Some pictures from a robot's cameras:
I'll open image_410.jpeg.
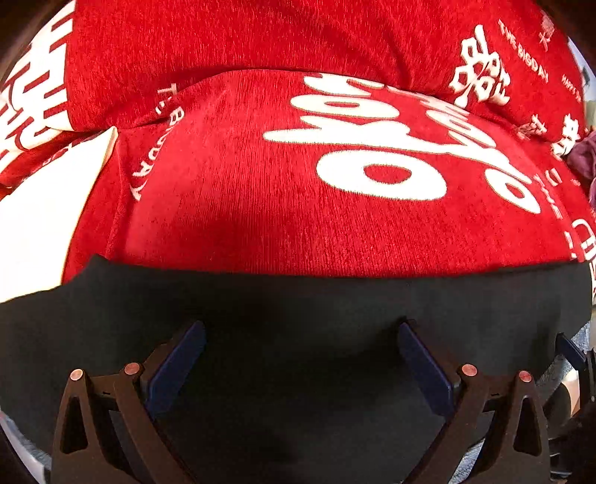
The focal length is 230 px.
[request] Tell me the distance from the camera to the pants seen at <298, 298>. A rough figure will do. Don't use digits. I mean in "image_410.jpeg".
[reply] eleven centimetres
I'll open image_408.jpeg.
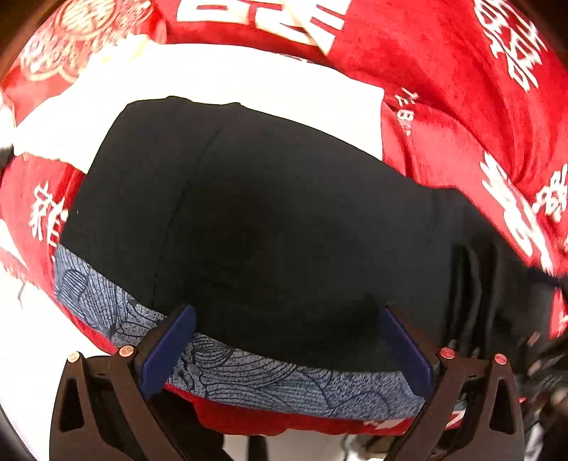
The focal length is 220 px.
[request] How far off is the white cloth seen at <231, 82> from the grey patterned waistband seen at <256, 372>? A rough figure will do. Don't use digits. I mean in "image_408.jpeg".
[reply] twenty-nine centimetres
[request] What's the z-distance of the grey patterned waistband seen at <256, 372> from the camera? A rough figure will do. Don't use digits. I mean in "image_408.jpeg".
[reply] eleven centimetres
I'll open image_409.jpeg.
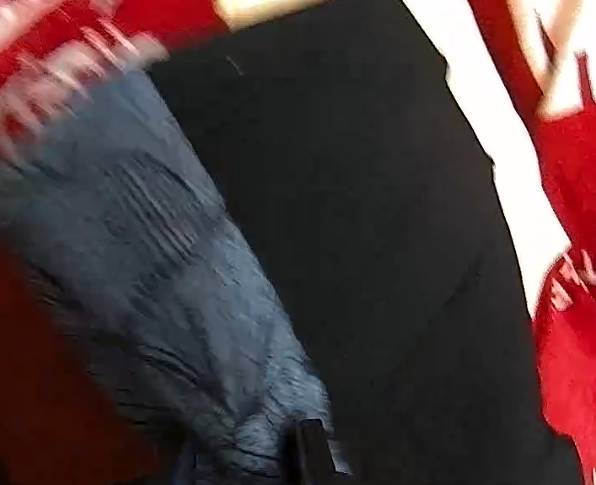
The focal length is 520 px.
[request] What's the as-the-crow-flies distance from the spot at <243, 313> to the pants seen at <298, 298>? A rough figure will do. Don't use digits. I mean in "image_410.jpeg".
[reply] three centimetres
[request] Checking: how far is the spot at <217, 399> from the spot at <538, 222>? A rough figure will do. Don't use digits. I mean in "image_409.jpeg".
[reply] thirty-four centimetres
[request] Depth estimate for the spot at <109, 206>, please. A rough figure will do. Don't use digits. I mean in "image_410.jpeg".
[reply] eighteen centimetres
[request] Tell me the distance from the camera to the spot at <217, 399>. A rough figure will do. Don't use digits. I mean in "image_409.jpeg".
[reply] eleven centimetres
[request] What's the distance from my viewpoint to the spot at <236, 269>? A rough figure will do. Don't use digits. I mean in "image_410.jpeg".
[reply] fifteen centimetres
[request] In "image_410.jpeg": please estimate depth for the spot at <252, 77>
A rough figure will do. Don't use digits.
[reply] twenty-three centimetres
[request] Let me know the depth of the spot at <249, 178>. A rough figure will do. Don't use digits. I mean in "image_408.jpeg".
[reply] thirteen centimetres
